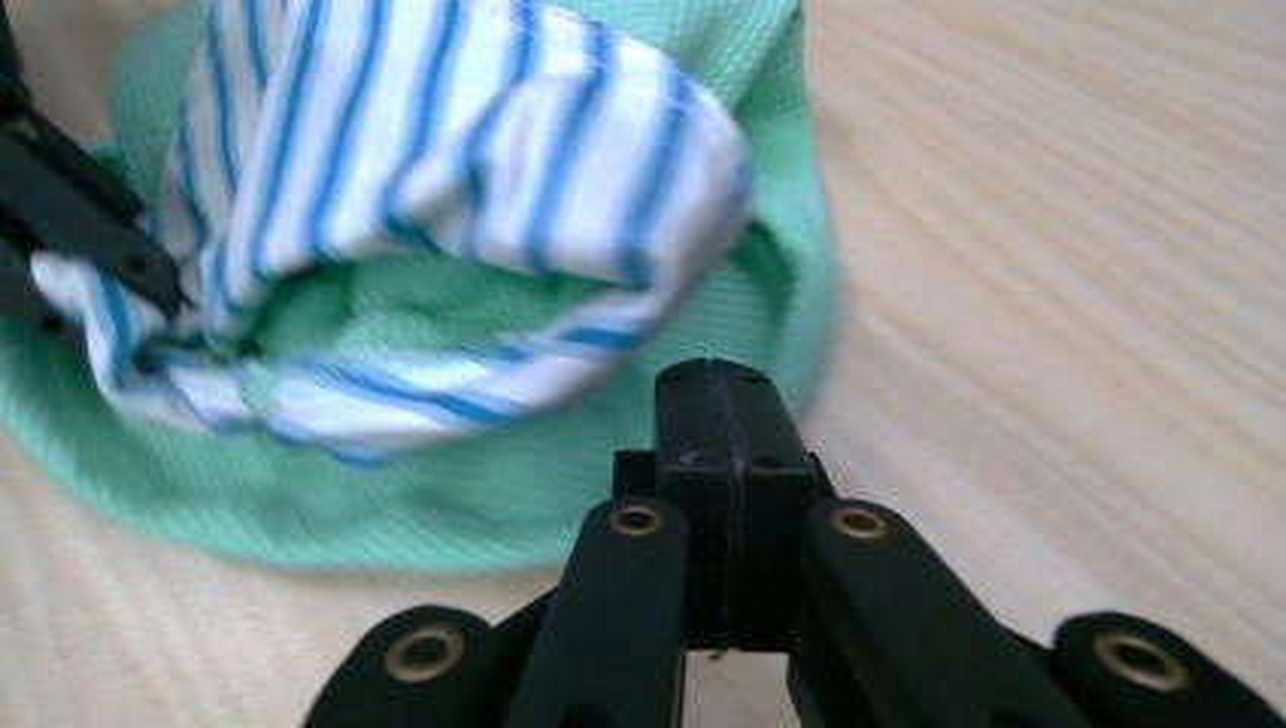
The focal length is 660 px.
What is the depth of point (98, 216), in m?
0.101
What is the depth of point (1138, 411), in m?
0.133
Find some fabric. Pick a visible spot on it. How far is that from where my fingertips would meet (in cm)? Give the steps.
Where the fingertips would meet: at (694, 402), depth ≈ 11.2 cm
Fabric: at (423, 292), depth ≈ 12.4 cm
Ahead = object depth - fingertip depth = 12.4 - 11.2 = 1.2 cm
Right of the fingertips ≈ -5.0 cm
Down from the fingertips ≈ -2.0 cm
Total distance = √(ahead² + right² + down²) = √(1.2² + (-5.0)² + (-2.0)²) = 5.5 cm
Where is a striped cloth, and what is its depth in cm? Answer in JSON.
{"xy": [323, 189], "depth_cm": 11.0}
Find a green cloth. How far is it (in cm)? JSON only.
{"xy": [474, 508], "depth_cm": 9.7}
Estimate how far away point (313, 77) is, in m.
0.104
